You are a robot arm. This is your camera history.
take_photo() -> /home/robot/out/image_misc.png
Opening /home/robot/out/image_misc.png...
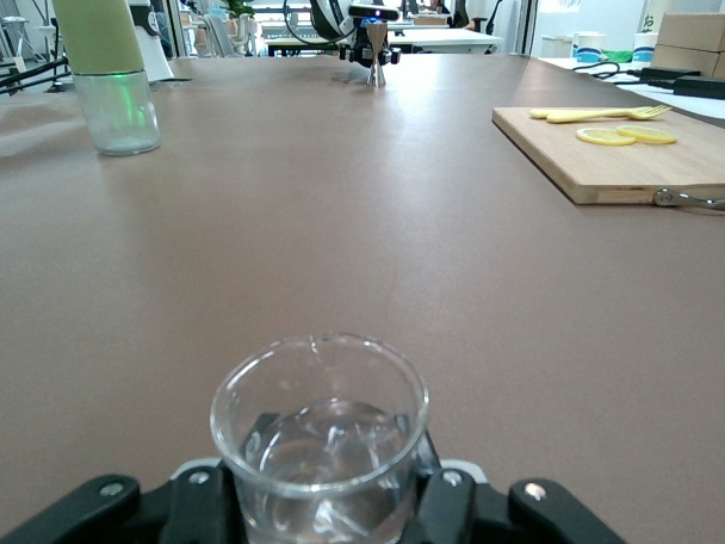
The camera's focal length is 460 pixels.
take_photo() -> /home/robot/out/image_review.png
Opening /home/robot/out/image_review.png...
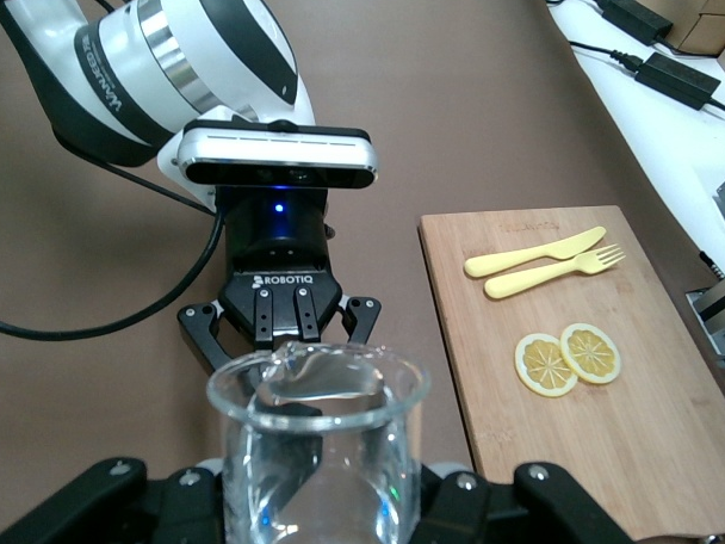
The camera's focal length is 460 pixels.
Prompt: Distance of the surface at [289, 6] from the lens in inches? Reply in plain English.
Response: The surface at [289, 6] lies at roughly 29.1 inches from the camera.

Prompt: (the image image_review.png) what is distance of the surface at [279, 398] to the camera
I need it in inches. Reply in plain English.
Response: The camera is separated from the surface at [279, 398] by 5.6 inches.

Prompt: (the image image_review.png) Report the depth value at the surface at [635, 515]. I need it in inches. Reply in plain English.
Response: The camera's distance to the surface at [635, 515] comes out to 13.8 inches.

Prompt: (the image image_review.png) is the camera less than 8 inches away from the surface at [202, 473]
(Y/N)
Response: Y

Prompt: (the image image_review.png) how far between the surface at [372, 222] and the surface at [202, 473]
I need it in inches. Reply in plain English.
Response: The surface at [202, 473] lies at a distance from the surface at [372, 222] of about 16.3 inches.

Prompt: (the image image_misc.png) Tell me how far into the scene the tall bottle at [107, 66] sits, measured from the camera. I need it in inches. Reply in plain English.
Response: The camera's distance to the tall bottle at [107, 66] comes out to 18.5 inches.

